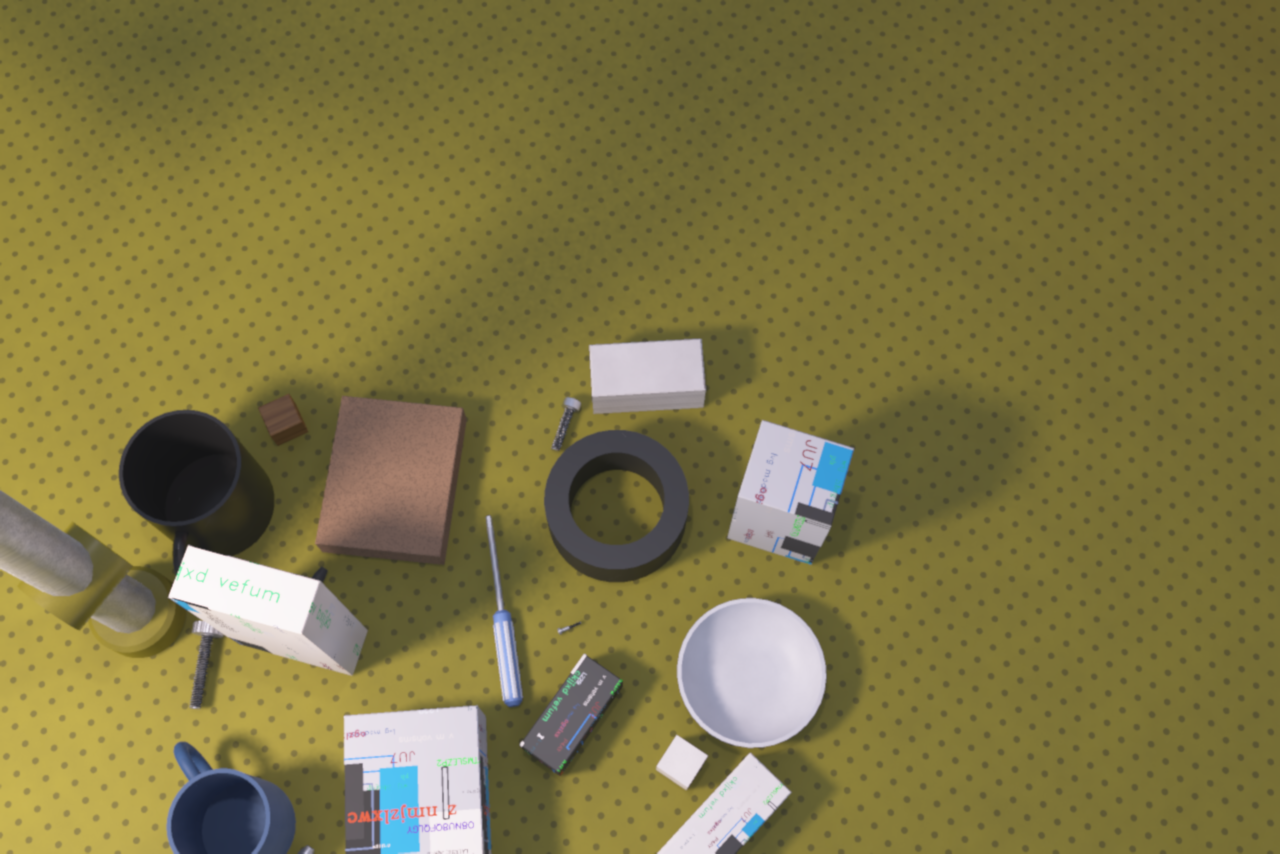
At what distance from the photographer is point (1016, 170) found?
4.143 ft

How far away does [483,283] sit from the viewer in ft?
4.018

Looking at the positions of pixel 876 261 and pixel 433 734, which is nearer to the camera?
pixel 433 734

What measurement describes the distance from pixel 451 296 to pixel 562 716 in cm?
37.8

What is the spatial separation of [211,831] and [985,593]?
0.631 metres

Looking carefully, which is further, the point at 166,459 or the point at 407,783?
the point at 166,459

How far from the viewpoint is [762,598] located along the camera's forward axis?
1.137 meters

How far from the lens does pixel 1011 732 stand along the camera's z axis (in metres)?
1.104

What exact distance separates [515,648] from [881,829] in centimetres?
31.4

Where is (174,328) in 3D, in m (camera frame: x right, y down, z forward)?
(-0.398, -0.084, 1.210)

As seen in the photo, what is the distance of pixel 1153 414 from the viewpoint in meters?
1.189

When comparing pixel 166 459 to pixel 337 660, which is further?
pixel 166 459

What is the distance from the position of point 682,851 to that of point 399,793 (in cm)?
21.1

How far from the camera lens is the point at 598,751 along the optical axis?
1.098 meters

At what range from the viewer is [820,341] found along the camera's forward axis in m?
1.209

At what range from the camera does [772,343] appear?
1.208 meters

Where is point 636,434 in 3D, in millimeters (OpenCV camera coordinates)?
(-3, 6, 1131)

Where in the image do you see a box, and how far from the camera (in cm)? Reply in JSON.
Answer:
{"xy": [269, 609], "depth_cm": 94.9}
